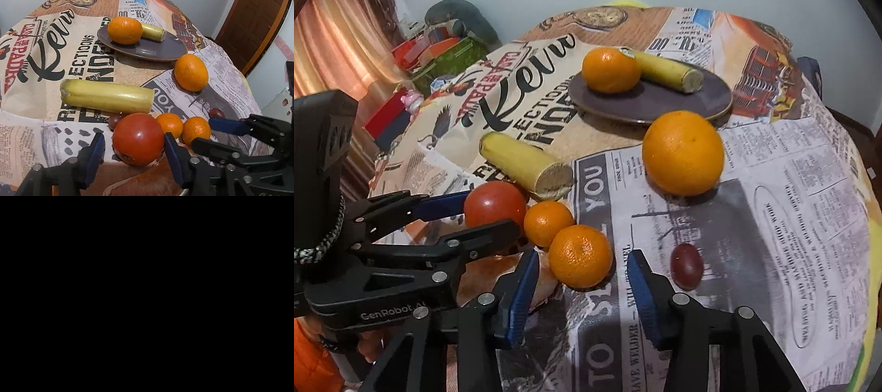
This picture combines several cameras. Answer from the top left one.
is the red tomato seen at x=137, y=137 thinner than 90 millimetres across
yep

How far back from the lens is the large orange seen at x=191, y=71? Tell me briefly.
The distance from the camera to the large orange seen at x=191, y=71 is 172 millimetres.

